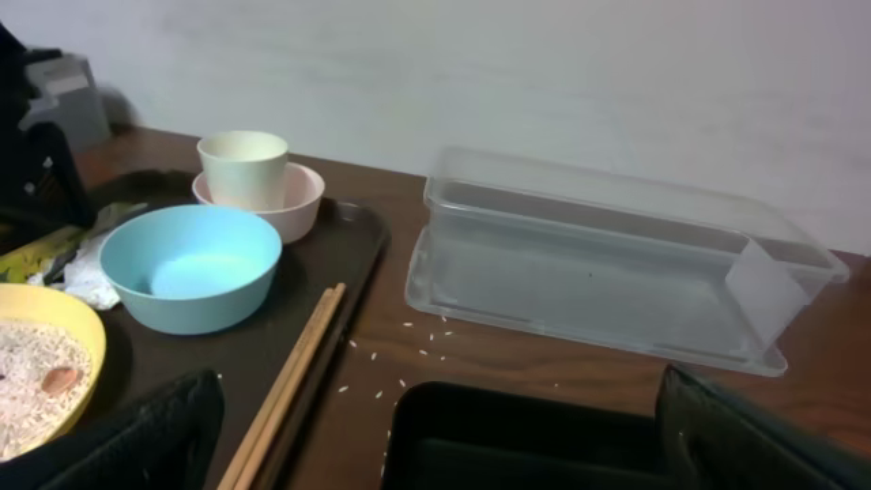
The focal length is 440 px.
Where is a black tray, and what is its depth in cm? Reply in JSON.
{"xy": [334, 256], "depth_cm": 41.8}
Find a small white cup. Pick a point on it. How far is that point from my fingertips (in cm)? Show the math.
Where the fingertips would meet: pixel (430, 405), depth: about 9.5 cm
Small white cup: pixel (247, 177), depth: about 37.2 cm
Ahead = object depth - fingertip depth = 37.2 - 9.5 = 27.7 cm
Right of the fingertips: about -15.6 cm
Down from the fingertips: about -9.0 cm
Total distance = sqrt(ahead^2 + right^2 + down^2) = sqrt(27.7^2 + (-15.6)^2 + (-9.0)^2) = 33.0 cm
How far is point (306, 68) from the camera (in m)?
0.570
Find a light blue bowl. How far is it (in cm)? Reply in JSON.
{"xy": [188, 257], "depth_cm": 35.9}
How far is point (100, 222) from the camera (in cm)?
39.5
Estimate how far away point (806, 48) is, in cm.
48.8
